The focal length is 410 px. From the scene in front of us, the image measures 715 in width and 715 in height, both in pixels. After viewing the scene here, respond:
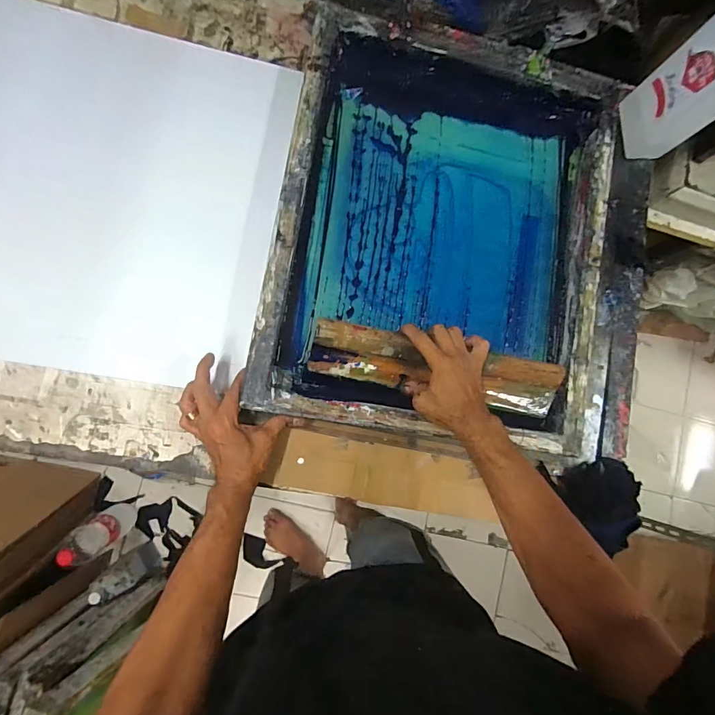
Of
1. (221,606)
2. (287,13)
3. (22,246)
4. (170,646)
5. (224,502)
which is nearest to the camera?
(170,646)

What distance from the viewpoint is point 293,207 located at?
0.52m

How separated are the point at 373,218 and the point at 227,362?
0.28 metres

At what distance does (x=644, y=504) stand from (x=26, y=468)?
2.06 meters

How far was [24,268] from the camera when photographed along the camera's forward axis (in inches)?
20.57

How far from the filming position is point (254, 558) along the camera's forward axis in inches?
48.43

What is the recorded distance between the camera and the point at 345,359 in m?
0.53

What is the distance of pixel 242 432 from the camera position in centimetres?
48.1

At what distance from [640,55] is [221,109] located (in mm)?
745

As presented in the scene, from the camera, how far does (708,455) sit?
1752mm

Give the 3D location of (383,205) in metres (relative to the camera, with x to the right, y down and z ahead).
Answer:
(0.038, -0.215, 0.578)

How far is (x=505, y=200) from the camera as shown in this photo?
0.60 m

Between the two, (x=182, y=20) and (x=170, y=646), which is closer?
(x=170, y=646)

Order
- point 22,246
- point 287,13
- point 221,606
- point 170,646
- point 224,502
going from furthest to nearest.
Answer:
point 287,13
point 22,246
point 224,502
point 221,606
point 170,646

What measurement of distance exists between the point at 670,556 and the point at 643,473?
0.29 metres

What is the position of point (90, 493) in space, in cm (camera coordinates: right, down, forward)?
(-76.2, 38.9, 117.8)

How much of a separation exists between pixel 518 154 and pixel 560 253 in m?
0.16

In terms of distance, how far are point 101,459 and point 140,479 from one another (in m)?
0.80

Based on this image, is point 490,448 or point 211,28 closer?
point 490,448

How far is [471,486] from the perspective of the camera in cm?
56.1

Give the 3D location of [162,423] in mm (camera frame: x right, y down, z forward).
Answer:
(-247, 85, 523)

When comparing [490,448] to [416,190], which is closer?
[490,448]

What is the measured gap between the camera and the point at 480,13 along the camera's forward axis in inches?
29.37
